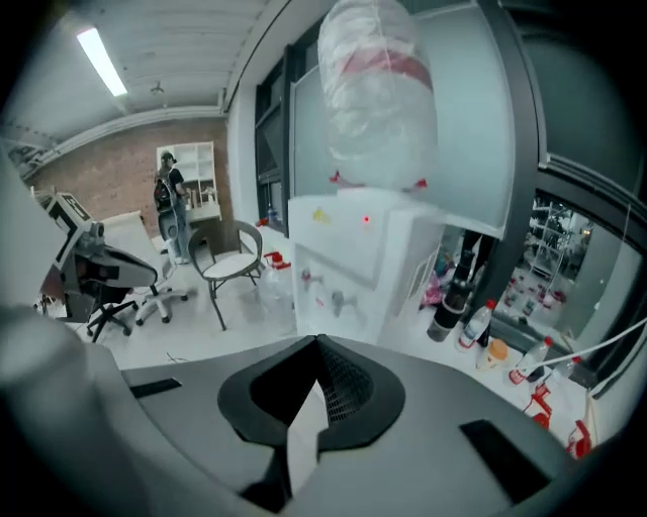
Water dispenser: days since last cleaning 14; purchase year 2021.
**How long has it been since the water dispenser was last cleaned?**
14 days

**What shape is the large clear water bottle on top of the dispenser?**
It is roughly cylindrical.

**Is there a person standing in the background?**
Yes, there is.

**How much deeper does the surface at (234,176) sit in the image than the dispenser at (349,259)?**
1.786 meters

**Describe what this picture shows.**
A wide-angle view over a gripper shows a white water dispenser with a large clear bottle on top, bottles along a window ledge, and a room with chairs, a shelf and a standing person.

